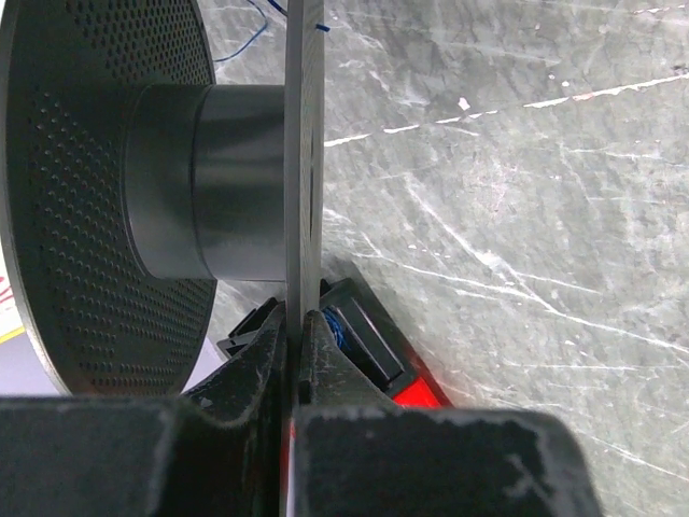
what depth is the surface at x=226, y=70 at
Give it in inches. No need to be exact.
Approximately 15 in
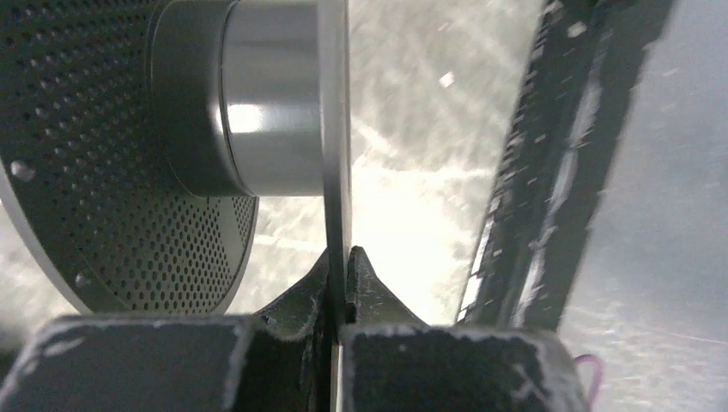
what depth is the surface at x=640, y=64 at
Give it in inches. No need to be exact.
Approximately 14 in
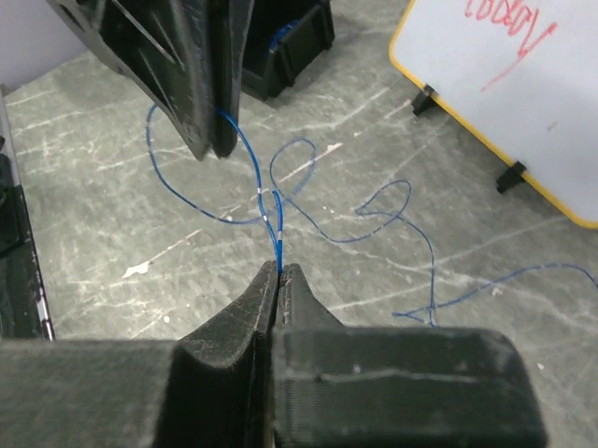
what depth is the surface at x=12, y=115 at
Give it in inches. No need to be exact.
Approximately 28 in
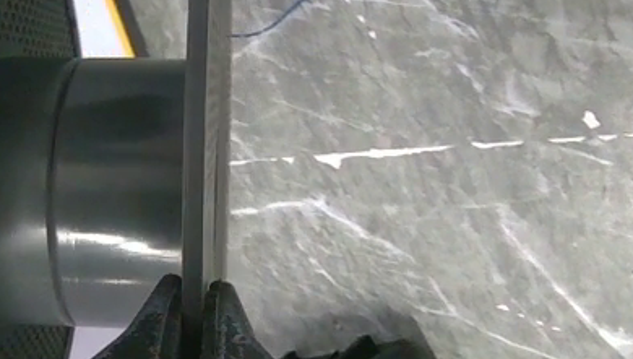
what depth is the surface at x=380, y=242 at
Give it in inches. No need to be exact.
Approximately 18 in
